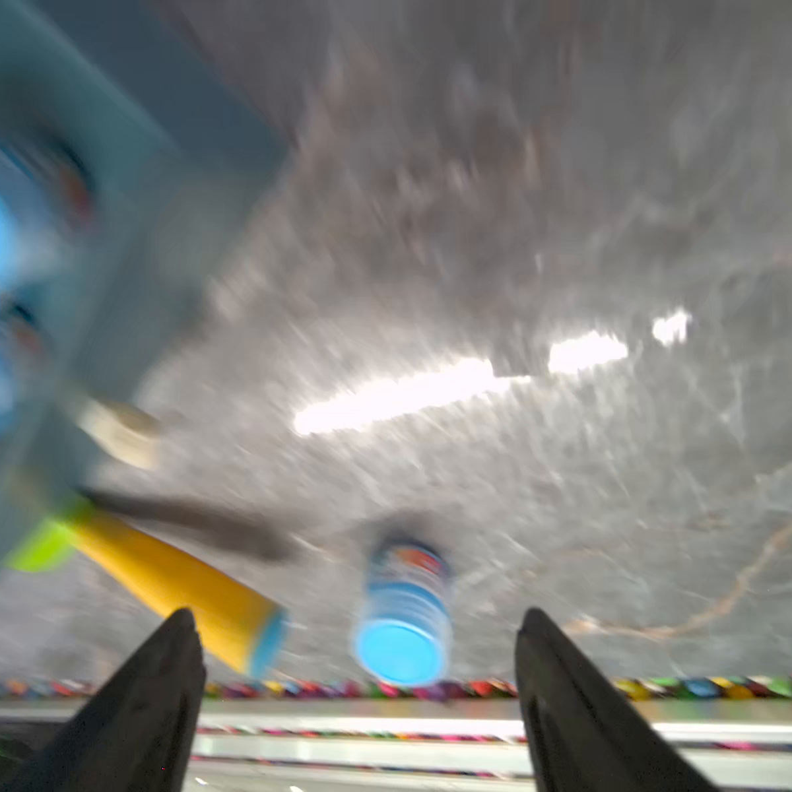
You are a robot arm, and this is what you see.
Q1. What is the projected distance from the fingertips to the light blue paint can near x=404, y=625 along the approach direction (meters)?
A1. 0.037 m

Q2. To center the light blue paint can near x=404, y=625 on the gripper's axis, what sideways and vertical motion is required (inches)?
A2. right: 0.7 in / down: 1.8 in

